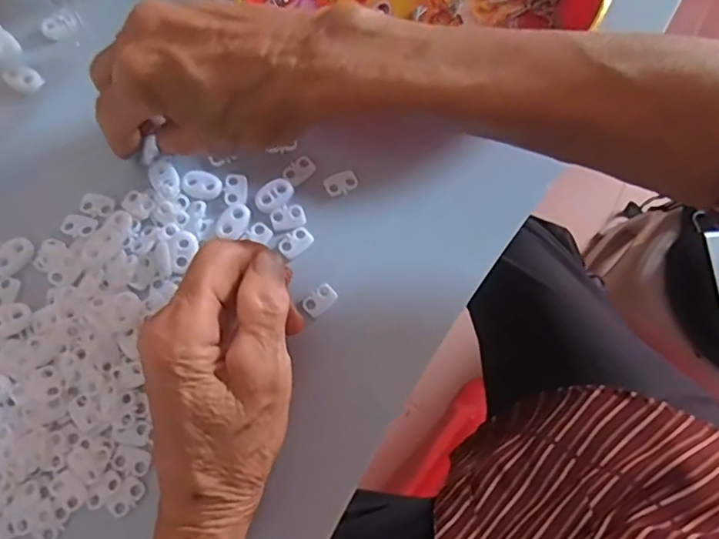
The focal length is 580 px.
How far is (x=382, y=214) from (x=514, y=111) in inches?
3.95

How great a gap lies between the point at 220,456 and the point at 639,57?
0.737 feet

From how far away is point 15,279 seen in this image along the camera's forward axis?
305 mm

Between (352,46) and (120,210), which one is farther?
(120,210)

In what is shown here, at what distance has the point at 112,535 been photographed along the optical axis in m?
0.270

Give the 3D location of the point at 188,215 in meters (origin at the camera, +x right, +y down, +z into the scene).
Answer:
(-0.092, -0.029, 0.314)

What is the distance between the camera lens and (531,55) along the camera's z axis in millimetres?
233

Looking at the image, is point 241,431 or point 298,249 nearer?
point 241,431

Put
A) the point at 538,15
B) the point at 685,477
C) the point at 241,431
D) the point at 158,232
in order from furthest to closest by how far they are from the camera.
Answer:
the point at 685,477
the point at 538,15
the point at 158,232
the point at 241,431

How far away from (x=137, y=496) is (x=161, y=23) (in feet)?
0.706

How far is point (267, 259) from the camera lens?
257 mm

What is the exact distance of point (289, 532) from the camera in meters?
0.283

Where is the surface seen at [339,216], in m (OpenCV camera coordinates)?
(-0.011, -0.029, 0.320)

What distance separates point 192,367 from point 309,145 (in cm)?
15.6

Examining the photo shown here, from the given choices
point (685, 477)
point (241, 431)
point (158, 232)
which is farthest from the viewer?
point (685, 477)

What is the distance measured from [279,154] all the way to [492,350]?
1.026ft

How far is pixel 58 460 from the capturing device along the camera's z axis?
27.6 cm

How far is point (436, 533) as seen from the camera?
16.99 inches

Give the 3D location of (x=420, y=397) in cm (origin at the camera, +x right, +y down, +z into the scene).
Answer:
(9.5, 19.8, 89.9)

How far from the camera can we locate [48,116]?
1.079 feet

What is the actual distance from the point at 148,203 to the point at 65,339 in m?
0.082

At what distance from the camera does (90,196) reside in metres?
0.319
